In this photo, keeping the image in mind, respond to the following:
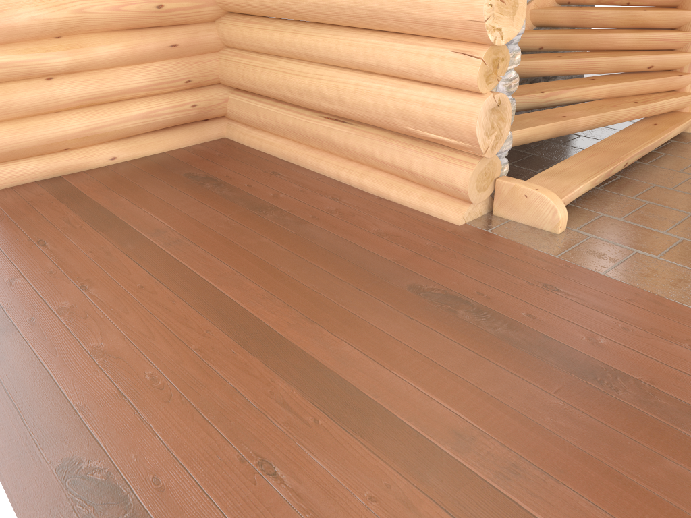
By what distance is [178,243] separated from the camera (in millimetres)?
3983

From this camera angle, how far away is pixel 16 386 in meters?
2.71

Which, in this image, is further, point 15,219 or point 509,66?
point 15,219

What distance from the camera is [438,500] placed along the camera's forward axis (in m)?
2.11

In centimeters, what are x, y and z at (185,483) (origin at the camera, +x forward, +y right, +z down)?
(220, -59, 83)

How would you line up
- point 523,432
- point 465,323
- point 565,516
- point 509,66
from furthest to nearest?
point 509,66 > point 465,323 > point 523,432 > point 565,516

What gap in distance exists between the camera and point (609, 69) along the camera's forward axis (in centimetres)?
562

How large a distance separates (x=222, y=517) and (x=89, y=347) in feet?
4.33

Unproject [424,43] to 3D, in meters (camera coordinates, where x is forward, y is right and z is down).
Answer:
(3.97, 0.53, -1.43)

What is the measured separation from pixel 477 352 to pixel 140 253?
88.6 inches

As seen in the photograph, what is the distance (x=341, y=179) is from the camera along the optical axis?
16.1 ft

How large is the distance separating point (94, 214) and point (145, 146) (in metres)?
1.39

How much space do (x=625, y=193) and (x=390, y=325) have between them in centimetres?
256

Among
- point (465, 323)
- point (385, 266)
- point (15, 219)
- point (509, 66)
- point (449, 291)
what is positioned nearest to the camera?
point (465, 323)

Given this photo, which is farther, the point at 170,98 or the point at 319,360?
the point at 170,98

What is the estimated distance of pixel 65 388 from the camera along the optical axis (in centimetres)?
269

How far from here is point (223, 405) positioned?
2570 mm

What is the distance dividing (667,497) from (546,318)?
1139 mm

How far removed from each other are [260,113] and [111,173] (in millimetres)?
1457

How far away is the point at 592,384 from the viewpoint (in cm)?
263

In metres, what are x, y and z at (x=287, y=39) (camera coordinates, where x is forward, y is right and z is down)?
(4.94, -0.48, -1.81)

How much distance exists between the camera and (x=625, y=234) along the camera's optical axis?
155 inches

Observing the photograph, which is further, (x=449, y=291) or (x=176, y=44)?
(x=176, y=44)
